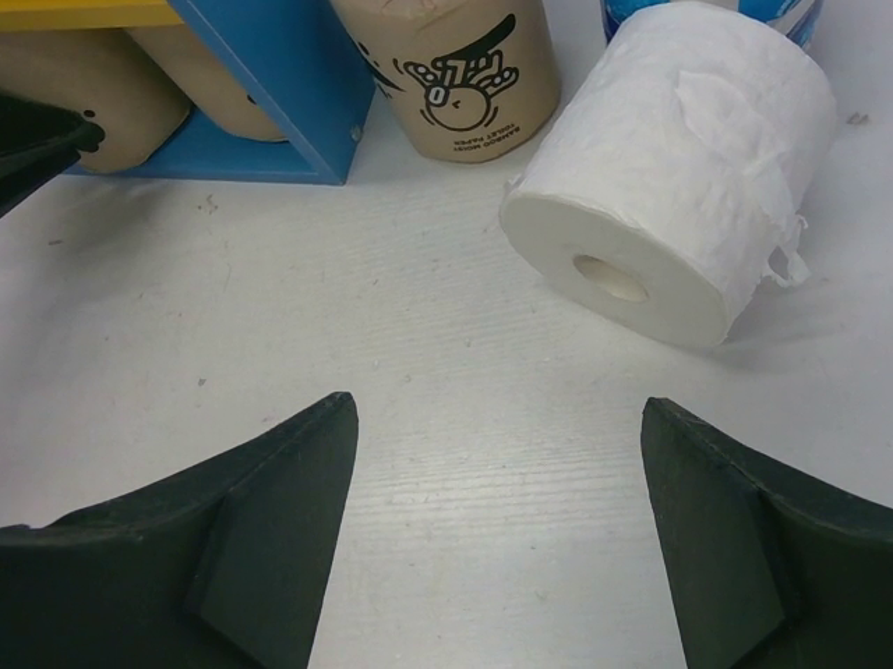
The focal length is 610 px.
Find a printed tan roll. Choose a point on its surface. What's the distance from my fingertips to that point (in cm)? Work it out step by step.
Where the fingertips would meet: at (496, 408), depth ≈ 14.9 cm
Printed tan roll: at (458, 55), depth ≈ 28.8 cm
Forward = object depth - fingertip depth = 28.8 - 14.9 = 13.9 cm
Right of the fingertips ≈ -2.1 cm
Down from the fingertips ≈ -15.1 cm
Distance = sqrt(forward^2 + right^2 + down^2) = sqrt(13.9^2 + (-2.1)^2 + (-15.1)^2) = 20.6 cm
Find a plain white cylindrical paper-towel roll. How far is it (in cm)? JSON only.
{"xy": [650, 205], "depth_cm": 21.1}
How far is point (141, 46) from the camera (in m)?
0.340
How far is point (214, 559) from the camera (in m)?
0.077
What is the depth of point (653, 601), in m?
0.264
